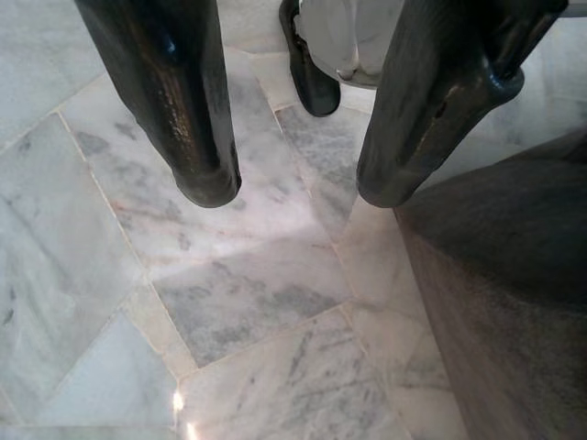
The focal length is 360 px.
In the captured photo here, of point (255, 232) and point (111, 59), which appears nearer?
point (111, 59)

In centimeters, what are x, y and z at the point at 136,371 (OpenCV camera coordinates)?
(-28.6, 27.5, 64.5)

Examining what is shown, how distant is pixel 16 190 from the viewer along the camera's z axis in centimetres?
59.5

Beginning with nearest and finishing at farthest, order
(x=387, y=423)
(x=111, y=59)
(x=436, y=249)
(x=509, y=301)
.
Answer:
(x=111, y=59) → (x=509, y=301) → (x=436, y=249) → (x=387, y=423)

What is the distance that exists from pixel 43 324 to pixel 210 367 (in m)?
0.298

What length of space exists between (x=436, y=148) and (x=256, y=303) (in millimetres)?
608

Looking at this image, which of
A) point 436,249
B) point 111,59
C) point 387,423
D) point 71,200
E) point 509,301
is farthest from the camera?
point 387,423

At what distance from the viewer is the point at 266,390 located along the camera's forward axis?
0.670 meters

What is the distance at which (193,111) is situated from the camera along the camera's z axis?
0.061 metres

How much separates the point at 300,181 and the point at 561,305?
47.1cm

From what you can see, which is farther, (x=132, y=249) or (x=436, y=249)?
(x=132, y=249)

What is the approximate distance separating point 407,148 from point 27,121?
0.698 m

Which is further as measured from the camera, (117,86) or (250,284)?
(250,284)

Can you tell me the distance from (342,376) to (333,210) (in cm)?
31.4

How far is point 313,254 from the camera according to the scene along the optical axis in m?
0.644

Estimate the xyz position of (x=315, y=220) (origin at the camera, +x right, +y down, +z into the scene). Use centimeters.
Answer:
(3.4, 0.5, 63.6)

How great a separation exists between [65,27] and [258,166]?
14.51 inches

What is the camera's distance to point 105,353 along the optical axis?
0.638 m

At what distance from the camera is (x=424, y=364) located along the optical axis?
2.273 feet

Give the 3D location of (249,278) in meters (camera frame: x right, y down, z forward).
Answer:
(-0.082, 0.106, 0.640)

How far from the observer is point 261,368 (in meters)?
0.663

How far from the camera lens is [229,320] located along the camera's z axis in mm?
646

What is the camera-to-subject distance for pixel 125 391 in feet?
2.128
